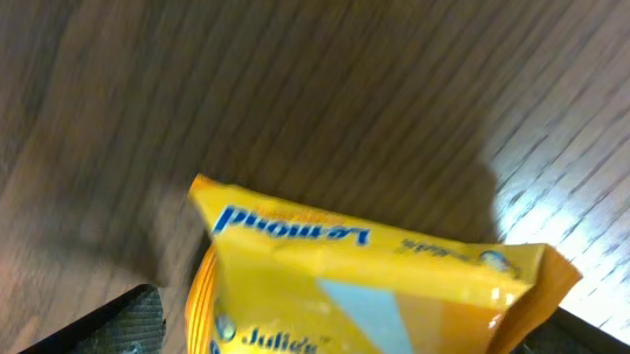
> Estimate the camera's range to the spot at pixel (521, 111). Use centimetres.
7.8
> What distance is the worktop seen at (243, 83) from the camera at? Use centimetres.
8.1
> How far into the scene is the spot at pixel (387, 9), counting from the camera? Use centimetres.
7.3
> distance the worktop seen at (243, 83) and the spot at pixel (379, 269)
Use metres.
0.047
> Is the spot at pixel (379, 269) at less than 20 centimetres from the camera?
Yes.
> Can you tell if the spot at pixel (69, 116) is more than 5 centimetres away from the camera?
Yes.
